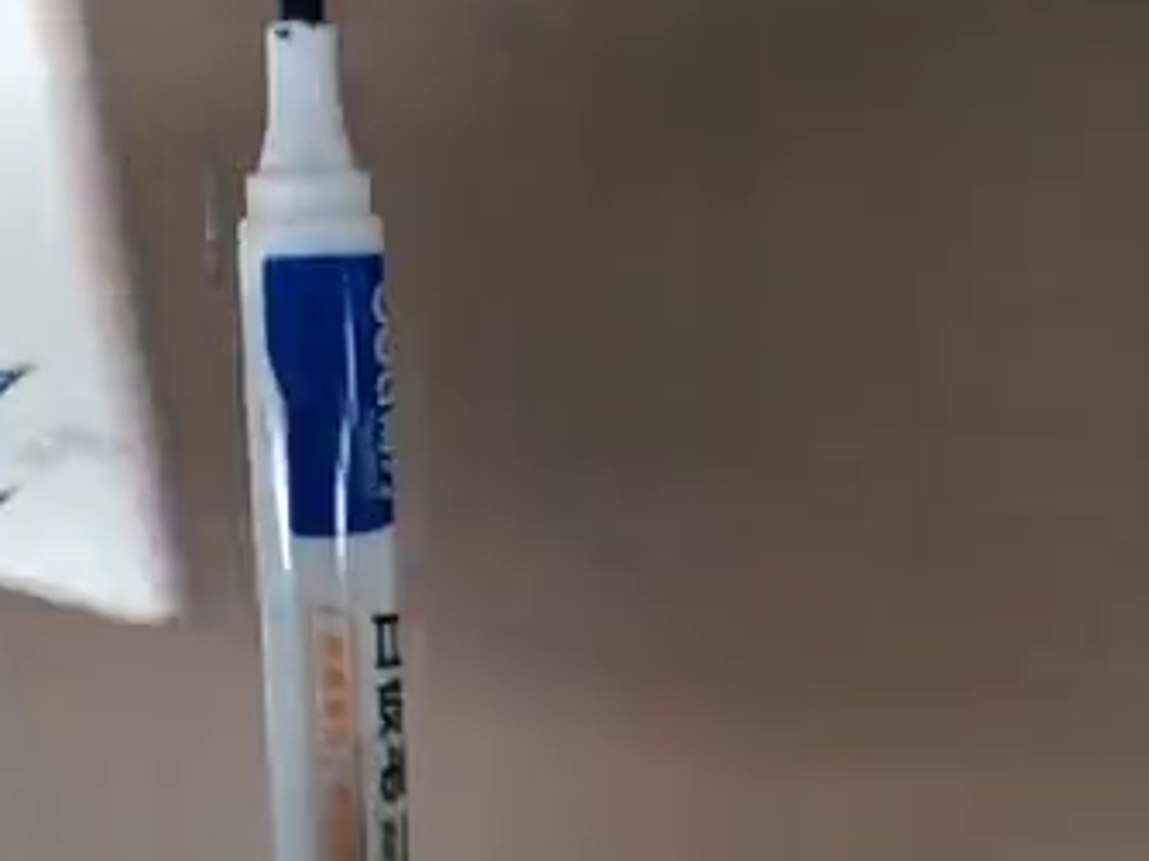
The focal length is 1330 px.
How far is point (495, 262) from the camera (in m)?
0.26
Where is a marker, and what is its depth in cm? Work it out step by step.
Position in the image: (313, 245)
Edge pixels: (259, 590), (396, 583)
Size in pixels = sqrt((396 - 259)^2 + (590 - 583)^2) = 137 px
True size: about 1.3 cm
Depth = focal length * true size / size in pixels = 1330 * 1.3 / 137 = 12.6 cm
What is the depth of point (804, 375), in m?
0.25
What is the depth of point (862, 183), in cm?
22.2
